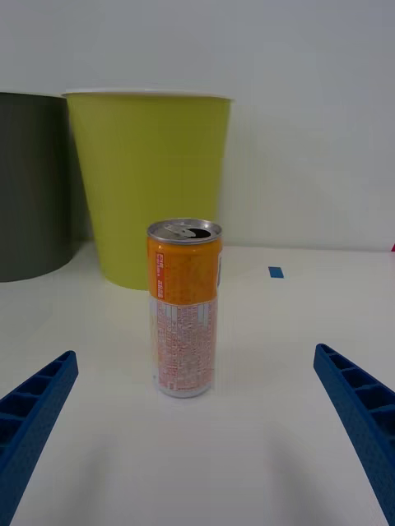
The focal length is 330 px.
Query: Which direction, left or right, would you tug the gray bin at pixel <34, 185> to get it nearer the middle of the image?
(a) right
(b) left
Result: a
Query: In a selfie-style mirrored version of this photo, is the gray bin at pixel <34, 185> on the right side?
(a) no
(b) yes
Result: b
